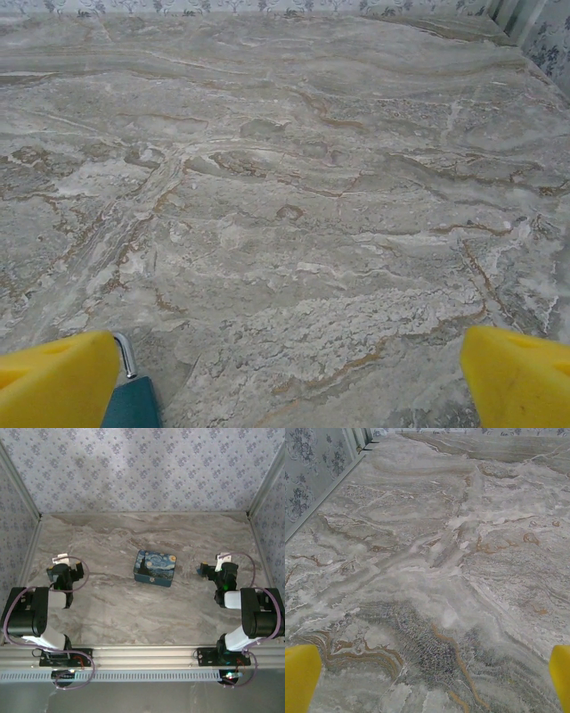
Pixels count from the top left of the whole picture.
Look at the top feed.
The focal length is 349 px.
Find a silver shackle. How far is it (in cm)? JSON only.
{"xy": [127, 353], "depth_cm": 15.0}
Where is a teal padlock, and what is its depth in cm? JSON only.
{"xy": [133, 406], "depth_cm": 13.3}
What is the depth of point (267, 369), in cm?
14.7
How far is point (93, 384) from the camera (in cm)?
8.4
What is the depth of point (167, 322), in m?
0.159
